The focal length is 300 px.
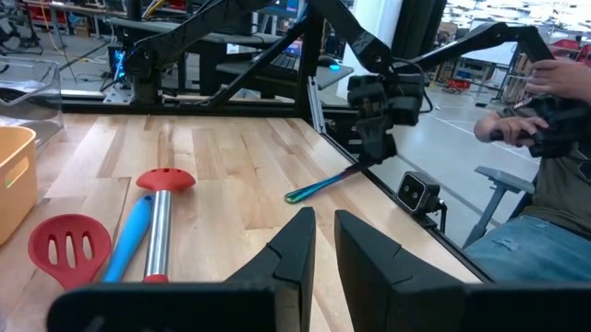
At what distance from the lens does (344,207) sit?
41.7cm

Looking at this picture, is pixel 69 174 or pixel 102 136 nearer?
pixel 69 174

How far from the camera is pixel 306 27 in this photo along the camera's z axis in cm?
66.4

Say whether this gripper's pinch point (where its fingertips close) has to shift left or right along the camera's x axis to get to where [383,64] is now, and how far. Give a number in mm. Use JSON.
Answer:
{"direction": "right", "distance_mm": 148}

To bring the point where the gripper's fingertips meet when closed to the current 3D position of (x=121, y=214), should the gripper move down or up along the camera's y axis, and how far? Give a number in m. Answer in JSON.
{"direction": "down", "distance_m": 0.032}

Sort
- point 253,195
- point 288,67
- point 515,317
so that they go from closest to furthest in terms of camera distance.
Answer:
point 515,317, point 253,195, point 288,67

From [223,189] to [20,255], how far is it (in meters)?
0.214

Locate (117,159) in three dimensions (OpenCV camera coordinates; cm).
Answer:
(-27.1, -1.5, 44.5)

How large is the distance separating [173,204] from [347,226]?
32.2 cm

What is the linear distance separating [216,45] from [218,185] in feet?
2.175

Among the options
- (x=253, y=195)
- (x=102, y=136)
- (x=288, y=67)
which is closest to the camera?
(x=253, y=195)

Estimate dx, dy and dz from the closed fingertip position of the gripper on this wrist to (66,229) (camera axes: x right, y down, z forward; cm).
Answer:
(-21.5, 3.4, 15.2)

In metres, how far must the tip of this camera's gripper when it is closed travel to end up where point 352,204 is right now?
0.326

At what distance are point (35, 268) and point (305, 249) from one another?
0.297 metres

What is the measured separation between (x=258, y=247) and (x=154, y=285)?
291 mm

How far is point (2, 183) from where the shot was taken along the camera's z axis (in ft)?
0.799

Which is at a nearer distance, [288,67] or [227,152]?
[227,152]

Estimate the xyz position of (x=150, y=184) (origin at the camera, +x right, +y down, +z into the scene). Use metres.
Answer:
(-0.167, 0.018, 0.336)

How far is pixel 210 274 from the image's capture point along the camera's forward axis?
10.84 inches

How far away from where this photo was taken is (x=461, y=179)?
6.914 ft

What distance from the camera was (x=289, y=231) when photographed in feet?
0.280

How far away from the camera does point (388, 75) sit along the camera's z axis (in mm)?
548

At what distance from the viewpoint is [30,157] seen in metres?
0.286

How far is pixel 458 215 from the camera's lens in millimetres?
1719

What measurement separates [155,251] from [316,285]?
0.498ft

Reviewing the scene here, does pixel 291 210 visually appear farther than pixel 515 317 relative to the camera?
Yes

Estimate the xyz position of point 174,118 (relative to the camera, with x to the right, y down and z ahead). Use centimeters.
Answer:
(-26.5, -10.9, 63.7)
